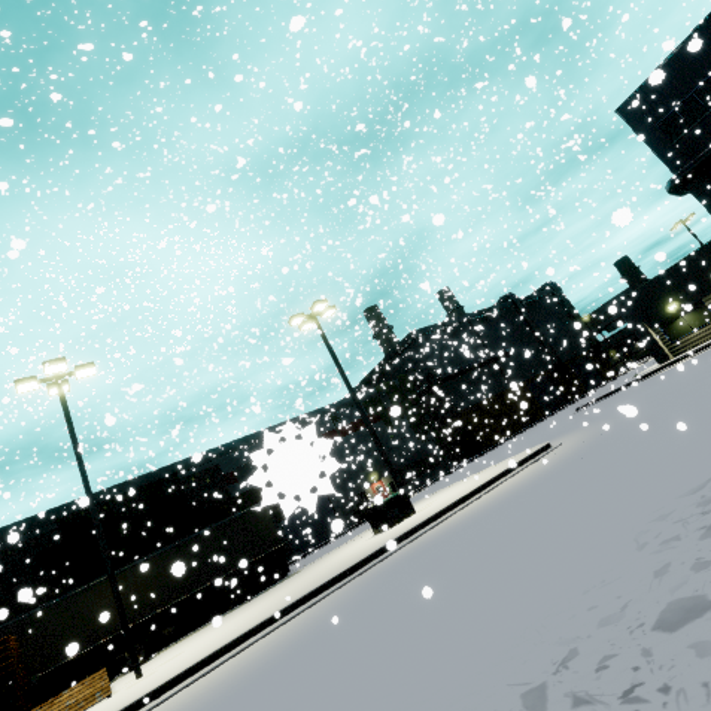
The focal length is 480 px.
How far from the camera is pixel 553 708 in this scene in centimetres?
307

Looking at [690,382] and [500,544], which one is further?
[690,382]

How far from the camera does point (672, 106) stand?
27459 mm

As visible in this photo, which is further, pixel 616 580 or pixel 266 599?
pixel 266 599

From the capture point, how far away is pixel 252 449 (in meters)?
43.3

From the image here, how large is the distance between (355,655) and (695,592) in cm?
431

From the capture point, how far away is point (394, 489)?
154 ft

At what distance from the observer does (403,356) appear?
59.2 m

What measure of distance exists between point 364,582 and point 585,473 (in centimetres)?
556

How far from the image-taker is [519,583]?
5.65 metres

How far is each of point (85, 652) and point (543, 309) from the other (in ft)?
222

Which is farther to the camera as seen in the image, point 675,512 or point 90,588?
point 90,588

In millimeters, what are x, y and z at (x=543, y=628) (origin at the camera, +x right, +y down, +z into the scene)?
(1557, 2244, 4199)

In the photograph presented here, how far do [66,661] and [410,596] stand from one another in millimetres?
16340

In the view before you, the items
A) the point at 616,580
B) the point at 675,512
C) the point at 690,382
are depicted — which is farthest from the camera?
the point at 690,382

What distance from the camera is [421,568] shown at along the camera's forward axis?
377 inches

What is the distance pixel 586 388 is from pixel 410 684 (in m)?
70.3

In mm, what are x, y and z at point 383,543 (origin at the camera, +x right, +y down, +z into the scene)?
(809, 5383, 14390)

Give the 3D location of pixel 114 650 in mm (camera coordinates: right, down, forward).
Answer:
(-8988, 10866, 18656)

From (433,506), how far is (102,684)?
11.5 meters

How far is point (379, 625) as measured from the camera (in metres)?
7.15

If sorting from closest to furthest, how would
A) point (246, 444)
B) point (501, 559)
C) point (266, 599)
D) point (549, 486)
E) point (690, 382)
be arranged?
point (501, 559) < point (549, 486) < point (690, 382) < point (266, 599) < point (246, 444)

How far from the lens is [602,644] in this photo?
11.3 feet
